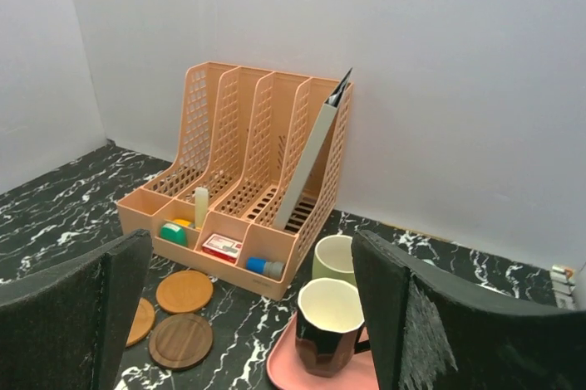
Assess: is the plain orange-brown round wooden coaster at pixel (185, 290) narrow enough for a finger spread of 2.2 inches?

No.

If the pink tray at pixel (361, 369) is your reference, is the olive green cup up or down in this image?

Up.

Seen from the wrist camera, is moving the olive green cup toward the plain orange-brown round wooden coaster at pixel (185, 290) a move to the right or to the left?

Left.

